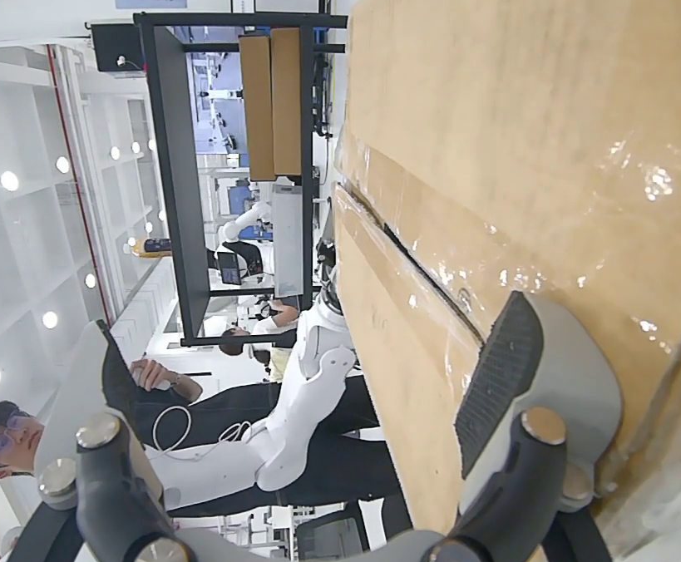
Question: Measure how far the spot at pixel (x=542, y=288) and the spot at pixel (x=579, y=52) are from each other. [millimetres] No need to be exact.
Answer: 52 mm

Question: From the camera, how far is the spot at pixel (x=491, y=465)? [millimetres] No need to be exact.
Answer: 73 mm

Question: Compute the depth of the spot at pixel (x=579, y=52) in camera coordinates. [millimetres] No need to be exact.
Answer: 79 mm

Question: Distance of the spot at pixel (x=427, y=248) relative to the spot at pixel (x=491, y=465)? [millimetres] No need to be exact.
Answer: 108 mm

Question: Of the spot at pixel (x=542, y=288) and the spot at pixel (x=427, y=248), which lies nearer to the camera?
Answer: the spot at pixel (x=542, y=288)

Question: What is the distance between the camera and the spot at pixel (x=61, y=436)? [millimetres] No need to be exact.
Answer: 76 mm

